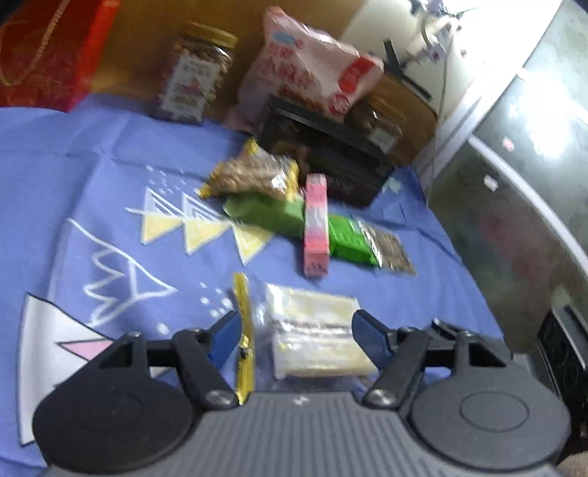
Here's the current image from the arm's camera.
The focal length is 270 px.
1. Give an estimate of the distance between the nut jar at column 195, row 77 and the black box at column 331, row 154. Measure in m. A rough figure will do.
0.22
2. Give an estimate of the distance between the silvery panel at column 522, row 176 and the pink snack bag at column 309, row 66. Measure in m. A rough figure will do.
0.54
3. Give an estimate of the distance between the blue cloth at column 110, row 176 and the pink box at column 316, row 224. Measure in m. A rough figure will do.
0.20
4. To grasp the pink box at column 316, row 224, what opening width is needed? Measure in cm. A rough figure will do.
2
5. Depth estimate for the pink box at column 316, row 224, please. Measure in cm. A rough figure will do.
26
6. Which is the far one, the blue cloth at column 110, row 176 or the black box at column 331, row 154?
black box
